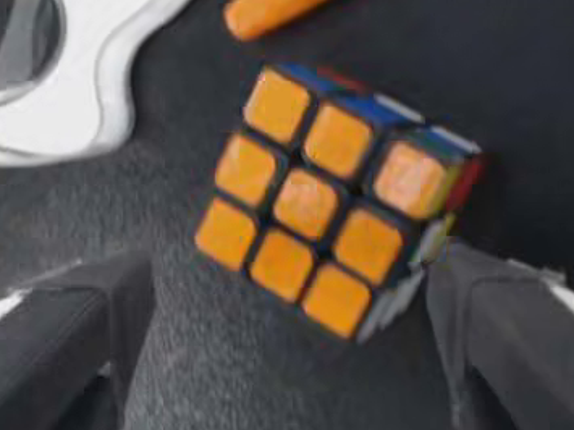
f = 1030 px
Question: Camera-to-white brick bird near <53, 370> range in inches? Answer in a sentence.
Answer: I can't spot any white brick bird.

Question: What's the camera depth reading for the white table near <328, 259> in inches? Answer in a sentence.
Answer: This photo doesn't show any white table.

Question: Judging from the image, how far is pixel <244, 149> from pixel <13, 139> in inches? Answer in a sentence.
Answer: Going straight from pixel <244, 149> to pixel <13, 139> covers 2.9 inches.

Question: The cube near <338, 196> is less than 14 inches from camera, true?
Answer: Yep.

